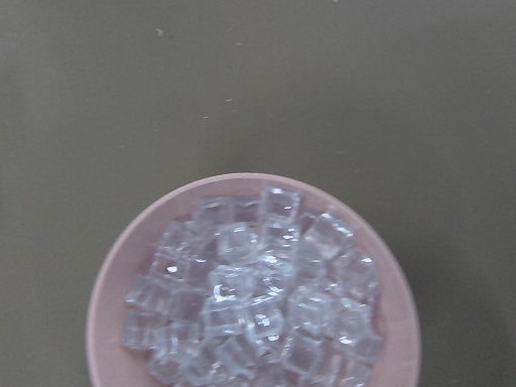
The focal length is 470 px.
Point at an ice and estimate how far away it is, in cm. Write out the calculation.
Pixel: (140, 327)
Edges: (139, 349), (147, 313)
Span in the image = √((147 - 139)² + (349 - 313)²) = 37 px
Actual span ≈ 2.7 cm
Depth = focal length · actual span / span in the image = 470 · 2.7 / 37 = 34.3 cm
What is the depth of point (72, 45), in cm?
40.7
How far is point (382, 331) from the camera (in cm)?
31.9
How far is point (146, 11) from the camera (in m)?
0.41
